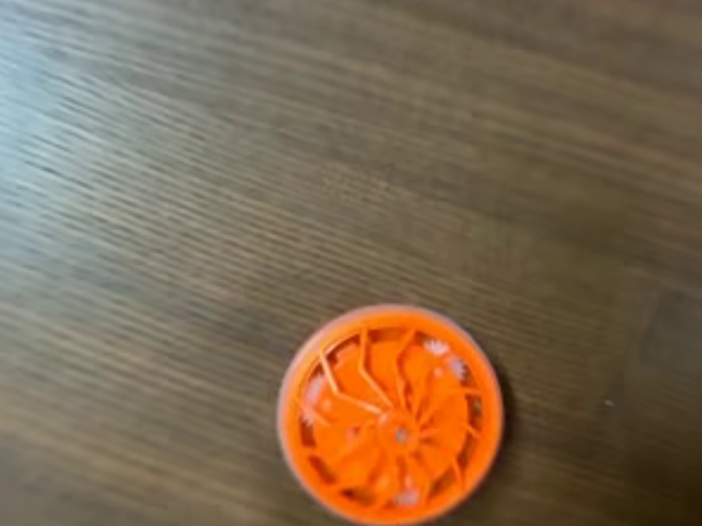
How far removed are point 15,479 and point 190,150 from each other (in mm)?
97

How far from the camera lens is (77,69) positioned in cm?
19.4

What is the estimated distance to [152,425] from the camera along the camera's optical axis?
0.20 metres

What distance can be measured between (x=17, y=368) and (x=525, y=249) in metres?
0.13

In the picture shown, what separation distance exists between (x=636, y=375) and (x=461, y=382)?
0.06 m

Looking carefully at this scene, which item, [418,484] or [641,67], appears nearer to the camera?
[418,484]

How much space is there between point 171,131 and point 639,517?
15.8 cm

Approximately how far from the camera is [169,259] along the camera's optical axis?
0.20 meters

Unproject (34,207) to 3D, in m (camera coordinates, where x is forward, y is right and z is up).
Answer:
(0.193, -0.080, 0.014)

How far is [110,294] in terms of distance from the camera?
0.19 metres

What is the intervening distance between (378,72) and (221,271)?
0.06 meters

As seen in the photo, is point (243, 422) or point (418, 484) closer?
point (418, 484)

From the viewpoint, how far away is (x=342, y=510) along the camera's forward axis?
17.4 cm

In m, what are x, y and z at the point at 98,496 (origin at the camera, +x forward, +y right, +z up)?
(0.194, -0.066, -0.061)

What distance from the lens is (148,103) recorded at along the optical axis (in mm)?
195

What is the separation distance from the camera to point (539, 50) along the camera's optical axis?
0.660ft

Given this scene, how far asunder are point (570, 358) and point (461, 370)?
1.56 inches

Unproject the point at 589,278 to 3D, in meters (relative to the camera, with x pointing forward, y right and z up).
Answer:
(0.202, 0.061, -0.004)

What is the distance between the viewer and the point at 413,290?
0.20 m

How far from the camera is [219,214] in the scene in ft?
0.64
